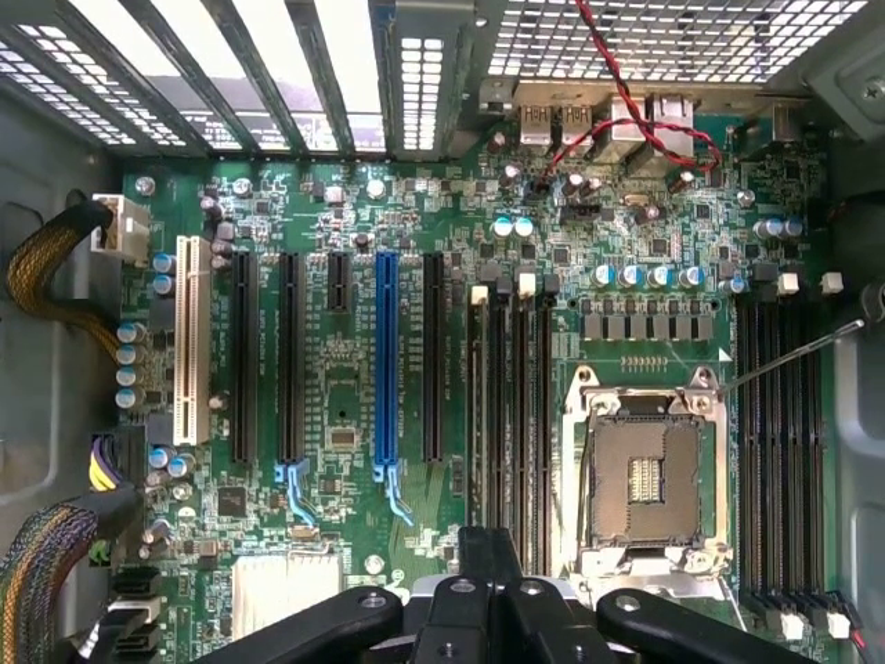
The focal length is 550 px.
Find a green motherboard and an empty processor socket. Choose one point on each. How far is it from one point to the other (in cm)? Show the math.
Green motherboard: at (347, 360), depth ≈ 24.0 cm
Empty processor socket: at (649, 477), depth ≈ 24.5 cm
Difference across the image ≈ 14.5 cm
Depth difference = 24.5 − 24.0 = 0.5 cm
Straight-line distance = √(difference across the image² + depth difference²) = √(14.5² + 0.5²) = 14.5 cm
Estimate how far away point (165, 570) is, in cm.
23.2
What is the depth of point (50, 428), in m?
0.201
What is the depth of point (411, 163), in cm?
24.4
